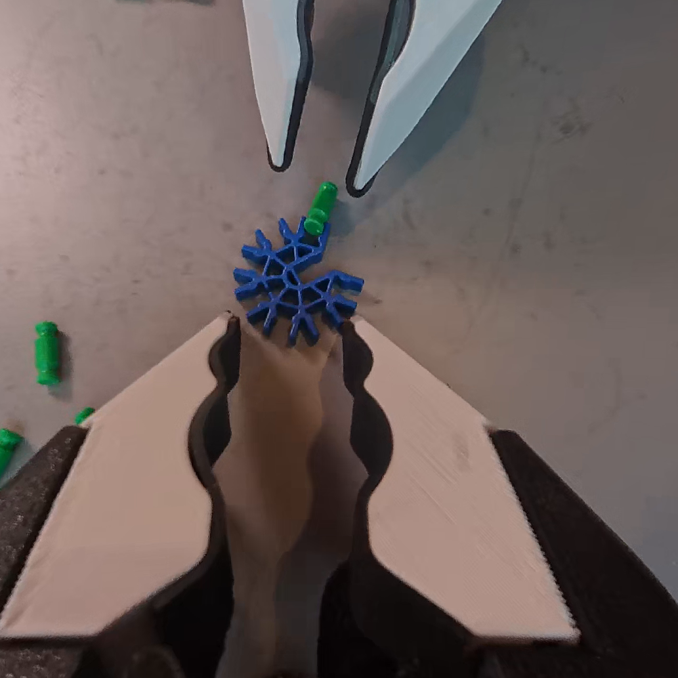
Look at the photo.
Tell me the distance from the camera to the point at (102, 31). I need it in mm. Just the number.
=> 184
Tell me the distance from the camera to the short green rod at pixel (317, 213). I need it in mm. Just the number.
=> 162
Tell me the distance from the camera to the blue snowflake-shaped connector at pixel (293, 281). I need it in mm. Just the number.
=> 159
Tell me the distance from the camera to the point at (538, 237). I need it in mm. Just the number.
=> 172
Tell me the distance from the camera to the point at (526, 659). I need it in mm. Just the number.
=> 60
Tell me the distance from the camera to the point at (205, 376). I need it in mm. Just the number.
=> 107
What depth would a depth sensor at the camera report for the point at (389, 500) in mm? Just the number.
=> 81
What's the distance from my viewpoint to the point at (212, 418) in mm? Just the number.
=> 100
